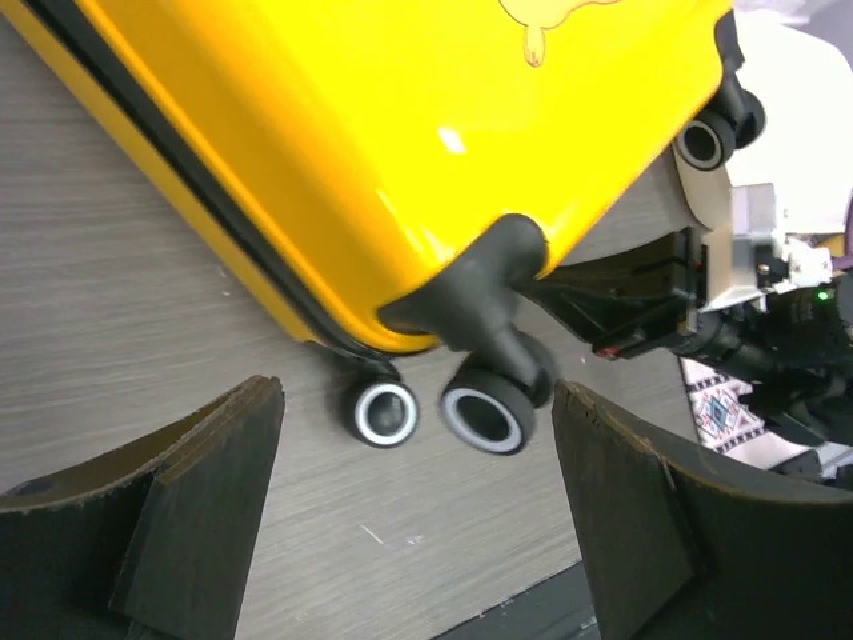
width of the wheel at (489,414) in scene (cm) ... 5.1
